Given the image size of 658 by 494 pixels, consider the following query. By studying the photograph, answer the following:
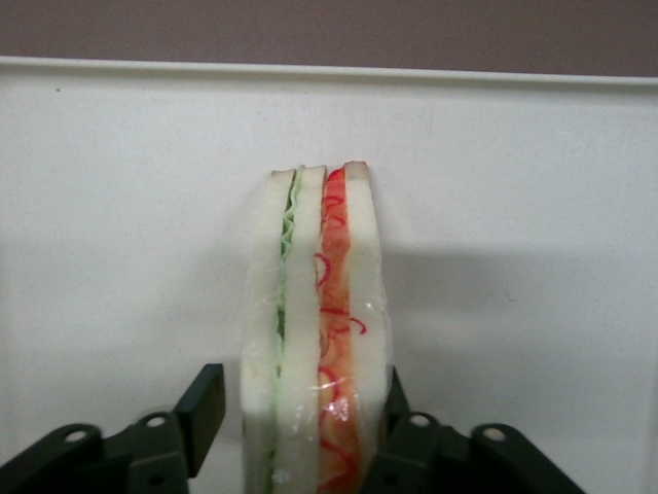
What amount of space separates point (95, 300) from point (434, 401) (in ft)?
0.604

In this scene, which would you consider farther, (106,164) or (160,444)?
(106,164)

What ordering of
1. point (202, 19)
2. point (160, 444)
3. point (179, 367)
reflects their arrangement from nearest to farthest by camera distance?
point (160, 444)
point (202, 19)
point (179, 367)

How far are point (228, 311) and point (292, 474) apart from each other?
4.23 inches

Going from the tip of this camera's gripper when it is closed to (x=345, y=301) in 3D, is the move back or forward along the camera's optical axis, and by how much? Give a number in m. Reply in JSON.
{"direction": "back", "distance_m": 0.032}

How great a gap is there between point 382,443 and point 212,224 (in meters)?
0.129

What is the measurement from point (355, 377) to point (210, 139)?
13.5cm

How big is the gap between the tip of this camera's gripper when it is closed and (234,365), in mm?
58

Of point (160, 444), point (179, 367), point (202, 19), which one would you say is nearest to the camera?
point (160, 444)

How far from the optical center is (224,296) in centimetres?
20.3

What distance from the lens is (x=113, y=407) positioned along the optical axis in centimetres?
20.9

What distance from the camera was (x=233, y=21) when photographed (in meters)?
0.185

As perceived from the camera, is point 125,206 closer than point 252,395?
No

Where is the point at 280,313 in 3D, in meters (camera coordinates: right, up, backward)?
(-0.017, -0.020, -0.129)

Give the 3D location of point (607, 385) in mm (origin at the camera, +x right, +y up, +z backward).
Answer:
(148, -72, -213)

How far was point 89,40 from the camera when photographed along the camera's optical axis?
0.186 meters

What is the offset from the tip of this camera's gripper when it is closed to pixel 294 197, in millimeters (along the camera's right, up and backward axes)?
(-4, 76, -8)

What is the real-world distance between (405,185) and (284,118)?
0.220ft

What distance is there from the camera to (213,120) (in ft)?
0.625

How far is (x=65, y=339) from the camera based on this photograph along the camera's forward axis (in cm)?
20.4

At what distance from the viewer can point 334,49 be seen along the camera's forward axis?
7.39 inches

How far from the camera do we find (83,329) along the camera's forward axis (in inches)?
8.01

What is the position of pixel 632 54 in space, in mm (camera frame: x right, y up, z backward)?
(144, 95, -190)

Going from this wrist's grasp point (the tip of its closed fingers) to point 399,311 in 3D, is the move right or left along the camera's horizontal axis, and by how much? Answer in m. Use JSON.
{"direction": "right", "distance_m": 0.047}

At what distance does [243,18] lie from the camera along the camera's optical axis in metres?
0.185

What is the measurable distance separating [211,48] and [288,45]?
36mm

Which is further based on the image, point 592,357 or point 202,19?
point 592,357
